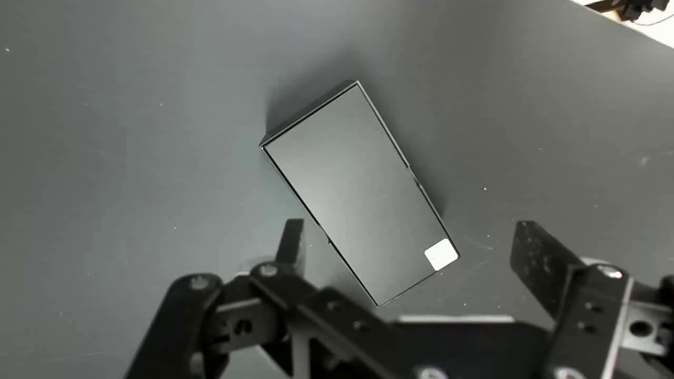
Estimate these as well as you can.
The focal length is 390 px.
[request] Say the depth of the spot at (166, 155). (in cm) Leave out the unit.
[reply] 39.6
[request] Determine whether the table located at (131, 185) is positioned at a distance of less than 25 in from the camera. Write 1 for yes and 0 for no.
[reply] 1
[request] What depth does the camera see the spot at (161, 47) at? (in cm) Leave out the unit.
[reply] 36.5
